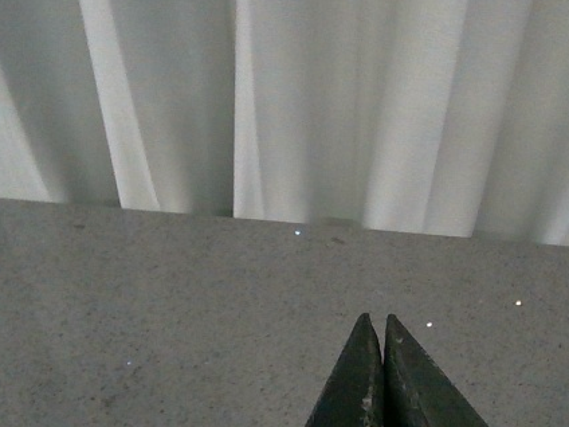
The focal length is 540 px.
farther of pixel [3, 273] and pixel [458, 415] = Pixel [3, 273]
farther of pixel [392, 147] and pixel [226, 365] = Pixel [392, 147]
pixel [469, 164] distance from viewpoint = 53 cm
pixel [226, 365]–pixel [404, 102] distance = 29 cm
depth at pixel [134, 31] = 49 cm
pixel [404, 102] z-depth = 50 cm
line length pixel [3, 273] to pixel [458, 415] = 57 cm
point-to-point distance pixel [392, 147]–pixel [469, 164] = 8 cm
